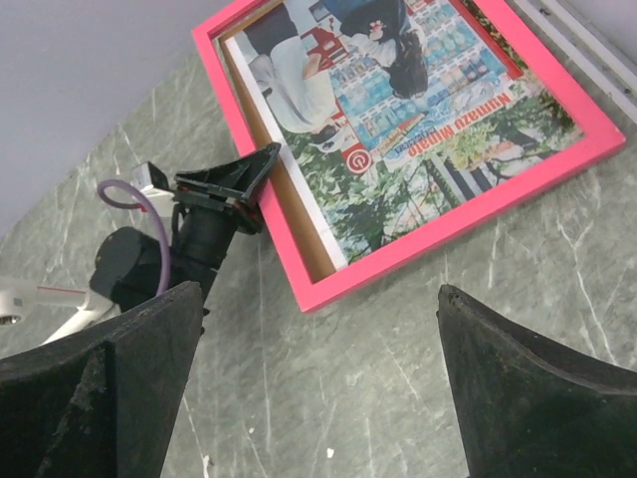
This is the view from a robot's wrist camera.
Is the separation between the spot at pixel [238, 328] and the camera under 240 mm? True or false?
False
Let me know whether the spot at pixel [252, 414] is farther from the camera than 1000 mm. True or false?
False
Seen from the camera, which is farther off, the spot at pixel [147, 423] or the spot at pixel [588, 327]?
The spot at pixel [588, 327]
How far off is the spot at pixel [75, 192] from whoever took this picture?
791 mm
